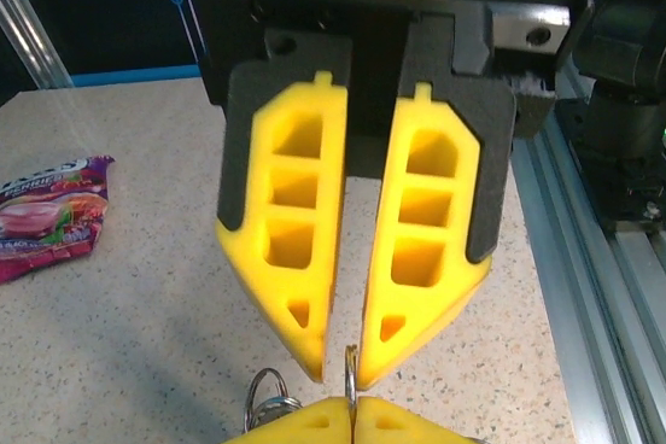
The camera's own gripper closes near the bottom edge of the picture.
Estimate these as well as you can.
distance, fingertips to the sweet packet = 0.440 m
